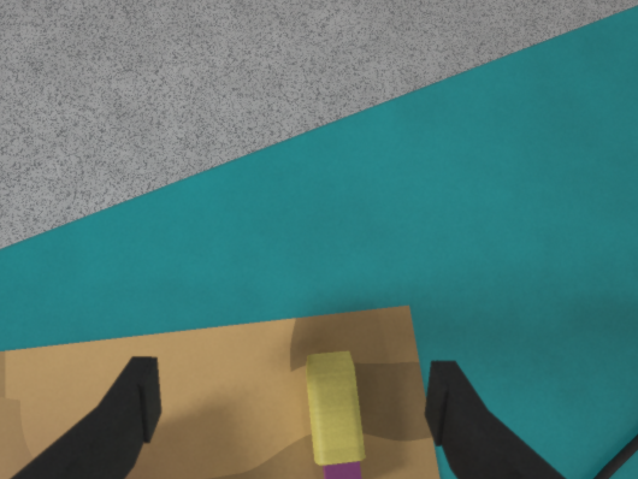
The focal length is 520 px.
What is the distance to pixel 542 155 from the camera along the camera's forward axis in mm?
253

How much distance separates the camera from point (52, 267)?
212mm

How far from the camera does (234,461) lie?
0.649 feet

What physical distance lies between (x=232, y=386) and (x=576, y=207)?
0.572 feet

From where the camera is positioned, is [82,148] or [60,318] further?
[82,148]

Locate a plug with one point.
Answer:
(336,421)

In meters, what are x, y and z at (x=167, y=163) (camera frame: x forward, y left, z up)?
(0.932, 0.269, 0.136)

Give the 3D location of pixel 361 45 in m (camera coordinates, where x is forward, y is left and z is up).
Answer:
(1.048, -0.084, 0.383)

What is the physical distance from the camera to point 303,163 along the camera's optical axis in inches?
9.37

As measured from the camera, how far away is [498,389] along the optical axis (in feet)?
0.716

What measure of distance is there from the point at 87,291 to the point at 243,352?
0.224 feet

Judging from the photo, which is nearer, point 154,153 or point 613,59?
point 613,59

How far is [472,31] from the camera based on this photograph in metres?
1.086

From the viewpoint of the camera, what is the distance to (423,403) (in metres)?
0.212

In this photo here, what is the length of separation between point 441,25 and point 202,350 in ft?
3.404

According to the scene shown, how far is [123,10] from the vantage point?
3.322 feet

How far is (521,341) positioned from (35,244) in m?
0.208

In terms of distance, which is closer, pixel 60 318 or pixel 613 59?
pixel 60 318
